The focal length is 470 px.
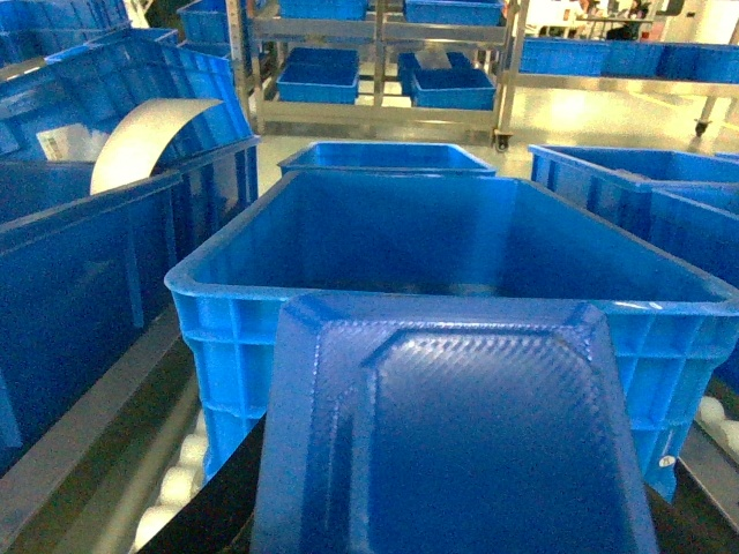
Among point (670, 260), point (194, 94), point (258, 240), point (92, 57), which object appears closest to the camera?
point (670, 260)

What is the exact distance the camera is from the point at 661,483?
30.1 centimetres

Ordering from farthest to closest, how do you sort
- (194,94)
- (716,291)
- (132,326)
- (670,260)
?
(194,94) → (132,326) → (670,260) → (716,291)

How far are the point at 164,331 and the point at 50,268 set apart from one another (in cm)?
14.7

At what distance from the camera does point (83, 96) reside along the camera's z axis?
59.8 cm

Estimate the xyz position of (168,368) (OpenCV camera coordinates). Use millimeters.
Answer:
(-200, 75, 438)

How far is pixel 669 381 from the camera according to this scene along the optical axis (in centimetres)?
25.6

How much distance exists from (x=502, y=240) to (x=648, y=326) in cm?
41.0

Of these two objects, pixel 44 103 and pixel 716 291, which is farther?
pixel 44 103

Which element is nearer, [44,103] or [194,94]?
[44,103]

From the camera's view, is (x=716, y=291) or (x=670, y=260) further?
(x=670, y=260)

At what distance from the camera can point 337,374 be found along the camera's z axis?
2.88 inches

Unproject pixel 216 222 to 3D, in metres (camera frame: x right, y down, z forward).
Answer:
(-0.268, -0.109, 0.761)

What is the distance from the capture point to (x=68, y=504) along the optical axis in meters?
0.304

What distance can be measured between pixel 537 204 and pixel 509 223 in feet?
0.267

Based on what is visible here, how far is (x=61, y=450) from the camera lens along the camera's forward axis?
12.86 inches

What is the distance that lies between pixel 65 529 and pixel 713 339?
15.95 inches

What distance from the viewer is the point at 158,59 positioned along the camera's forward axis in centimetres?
64.0

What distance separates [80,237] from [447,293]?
17.81 inches

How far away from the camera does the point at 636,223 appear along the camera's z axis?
62.9 centimetres

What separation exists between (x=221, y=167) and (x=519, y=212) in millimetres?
498

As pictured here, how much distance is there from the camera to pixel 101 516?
0.313m

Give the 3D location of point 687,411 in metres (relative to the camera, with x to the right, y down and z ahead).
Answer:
(0.181, 0.072, 0.274)
